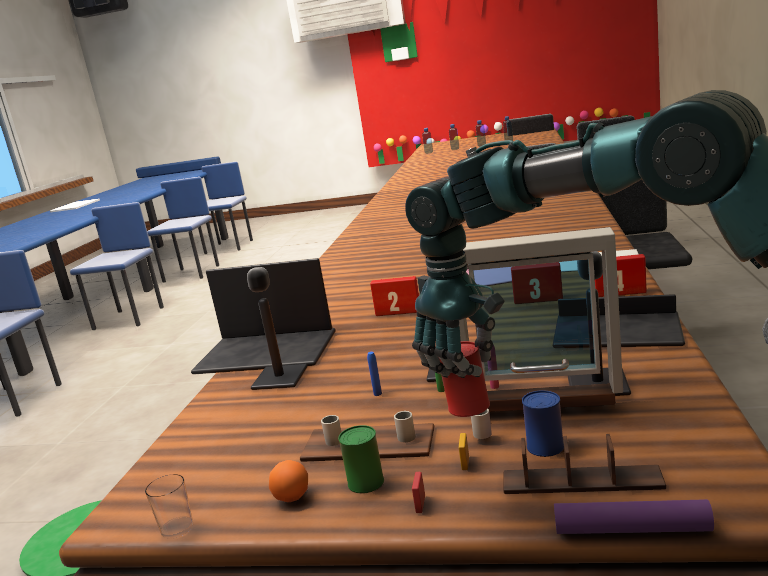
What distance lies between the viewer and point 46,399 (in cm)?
385.9

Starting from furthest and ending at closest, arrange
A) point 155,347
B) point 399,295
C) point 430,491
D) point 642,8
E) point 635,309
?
point 642,8 → point 155,347 → point 399,295 → point 635,309 → point 430,491

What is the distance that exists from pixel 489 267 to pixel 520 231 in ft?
5.05

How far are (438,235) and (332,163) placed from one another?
7260 millimetres

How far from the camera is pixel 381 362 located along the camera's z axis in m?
1.75

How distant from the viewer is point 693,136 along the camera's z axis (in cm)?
67.5

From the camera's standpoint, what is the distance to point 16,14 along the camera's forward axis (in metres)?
7.06

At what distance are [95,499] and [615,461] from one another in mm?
2305

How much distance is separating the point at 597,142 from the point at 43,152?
768.9 centimetres

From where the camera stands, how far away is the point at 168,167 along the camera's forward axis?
7280mm

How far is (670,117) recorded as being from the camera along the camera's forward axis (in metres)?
0.69

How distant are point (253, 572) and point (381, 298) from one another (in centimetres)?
104.4

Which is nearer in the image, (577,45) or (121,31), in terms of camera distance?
(577,45)

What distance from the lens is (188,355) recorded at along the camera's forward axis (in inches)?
164.53

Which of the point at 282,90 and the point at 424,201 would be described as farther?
the point at 282,90

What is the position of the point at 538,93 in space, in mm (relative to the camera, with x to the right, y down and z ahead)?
(1644, -2070, 7220)

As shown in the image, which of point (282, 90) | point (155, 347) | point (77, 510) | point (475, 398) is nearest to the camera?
point (475, 398)

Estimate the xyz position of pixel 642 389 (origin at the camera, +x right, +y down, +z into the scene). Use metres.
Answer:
(0.537, 0.211, 1.410)

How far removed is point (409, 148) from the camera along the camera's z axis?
300.59 inches

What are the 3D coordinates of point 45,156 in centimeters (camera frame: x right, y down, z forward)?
(-363.9, -141.4, 729.4)

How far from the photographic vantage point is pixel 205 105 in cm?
806.8

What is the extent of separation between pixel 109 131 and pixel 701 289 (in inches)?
280.93

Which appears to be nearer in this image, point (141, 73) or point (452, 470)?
point (452, 470)
